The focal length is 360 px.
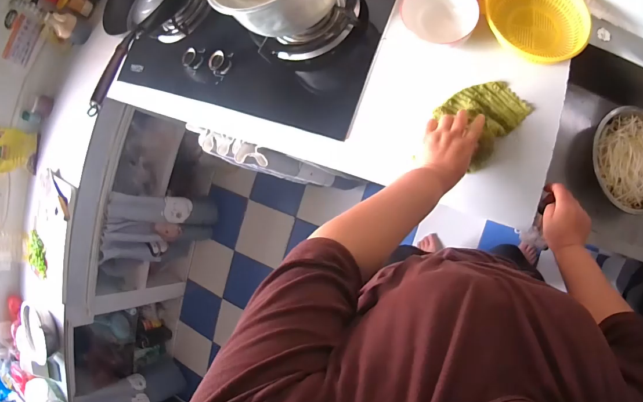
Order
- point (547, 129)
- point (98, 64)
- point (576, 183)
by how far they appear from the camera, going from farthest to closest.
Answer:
point (98, 64) → point (576, 183) → point (547, 129)

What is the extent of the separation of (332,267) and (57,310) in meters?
1.101

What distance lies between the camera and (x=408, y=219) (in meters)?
0.456

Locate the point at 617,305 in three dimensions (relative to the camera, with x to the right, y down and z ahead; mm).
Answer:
(392, 149, 344)

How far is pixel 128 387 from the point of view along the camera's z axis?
47.64 inches

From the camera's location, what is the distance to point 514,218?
0.539 m

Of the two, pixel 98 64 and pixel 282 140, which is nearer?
pixel 282 140

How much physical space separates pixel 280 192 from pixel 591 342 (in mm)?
1341

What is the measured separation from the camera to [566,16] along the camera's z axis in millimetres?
495

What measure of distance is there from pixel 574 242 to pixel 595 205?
1.154 feet

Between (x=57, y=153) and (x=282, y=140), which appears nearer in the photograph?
(x=282, y=140)

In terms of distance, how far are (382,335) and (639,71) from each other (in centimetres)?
82.0

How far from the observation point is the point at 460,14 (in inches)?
20.44

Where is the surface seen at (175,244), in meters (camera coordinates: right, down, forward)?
(-0.685, 0.203, 1.560)

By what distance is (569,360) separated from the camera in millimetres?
196

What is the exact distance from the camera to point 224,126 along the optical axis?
782 millimetres

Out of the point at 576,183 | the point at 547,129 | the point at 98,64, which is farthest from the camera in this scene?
the point at 98,64

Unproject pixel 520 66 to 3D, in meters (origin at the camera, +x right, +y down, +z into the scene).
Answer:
(0.341, -0.235, 0.521)

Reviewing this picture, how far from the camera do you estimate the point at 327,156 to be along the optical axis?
0.649 m

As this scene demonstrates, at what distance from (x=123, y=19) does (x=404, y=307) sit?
0.917 meters

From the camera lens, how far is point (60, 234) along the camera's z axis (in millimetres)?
897

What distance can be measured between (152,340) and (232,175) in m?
0.899
